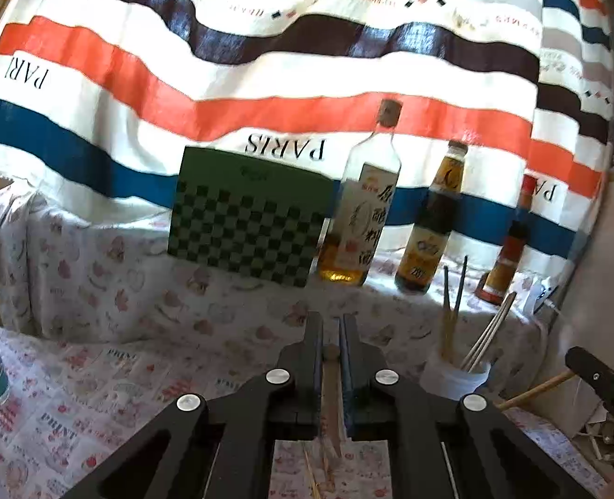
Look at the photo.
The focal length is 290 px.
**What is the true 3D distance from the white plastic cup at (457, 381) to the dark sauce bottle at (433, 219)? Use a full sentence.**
The real-world distance between the white plastic cup at (457, 381) and the dark sauce bottle at (433, 219) is approximately 23.3 centimetres.

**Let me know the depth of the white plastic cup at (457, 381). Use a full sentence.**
From the viewpoint of this photo, the white plastic cup at (457, 381) is 30.2 centimetres away.

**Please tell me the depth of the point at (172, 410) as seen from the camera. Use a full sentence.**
The point at (172, 410) has a depth from the camera of 5.9 centimetres.

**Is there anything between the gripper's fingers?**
A thin, light brown stick-like object

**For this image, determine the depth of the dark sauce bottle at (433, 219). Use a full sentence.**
The camera sees the dark sauce bottle at (433, 219) at a depth of 39.4 centimetres.

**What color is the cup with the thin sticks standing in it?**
White

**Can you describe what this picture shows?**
A black gripper reaches over a table covered in patterned cloth, with a green checkered box, several bottles and a white cup of sticks in front of a striped fabric backdrop.

